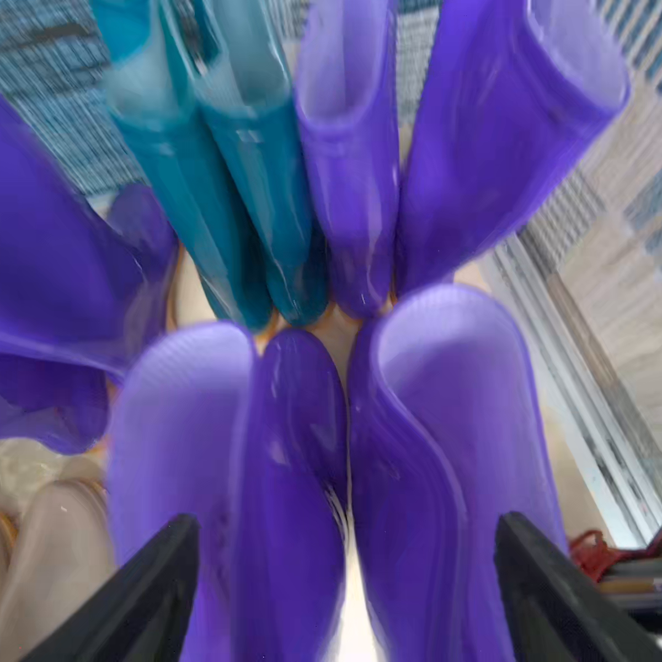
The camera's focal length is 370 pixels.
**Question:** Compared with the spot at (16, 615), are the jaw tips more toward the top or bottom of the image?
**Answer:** top

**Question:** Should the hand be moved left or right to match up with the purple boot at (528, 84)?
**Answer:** right

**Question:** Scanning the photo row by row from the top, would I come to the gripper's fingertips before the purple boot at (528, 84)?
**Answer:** no

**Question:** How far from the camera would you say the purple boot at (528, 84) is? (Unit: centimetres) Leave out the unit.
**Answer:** 18.3

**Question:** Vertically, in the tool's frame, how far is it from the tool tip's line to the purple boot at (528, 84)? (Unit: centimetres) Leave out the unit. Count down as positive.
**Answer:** -10.6

